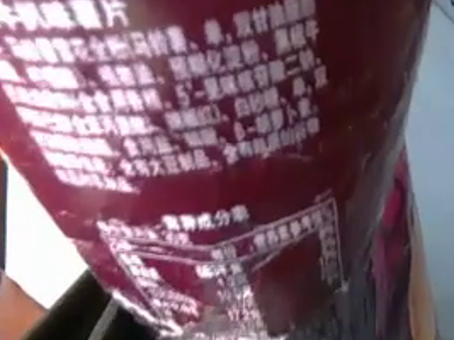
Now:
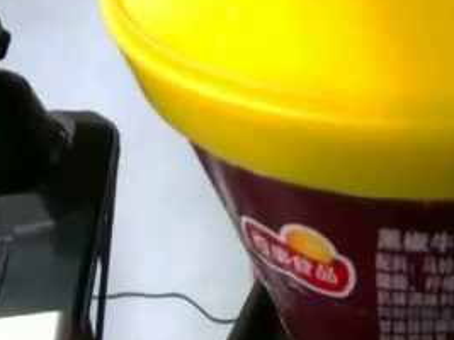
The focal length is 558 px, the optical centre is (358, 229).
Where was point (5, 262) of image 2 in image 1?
out of view
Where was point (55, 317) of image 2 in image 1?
out of view
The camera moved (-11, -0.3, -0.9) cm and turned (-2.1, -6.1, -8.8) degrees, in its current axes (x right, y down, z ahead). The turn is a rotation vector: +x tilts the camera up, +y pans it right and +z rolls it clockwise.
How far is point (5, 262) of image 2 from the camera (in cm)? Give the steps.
Same point in image 1: out of view, so can't triangulate
Depth: about 42.8 cm
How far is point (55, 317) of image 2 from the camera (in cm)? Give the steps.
Same point in image 1: out of view, so can't triangulate
Depth: about 39.8 cm
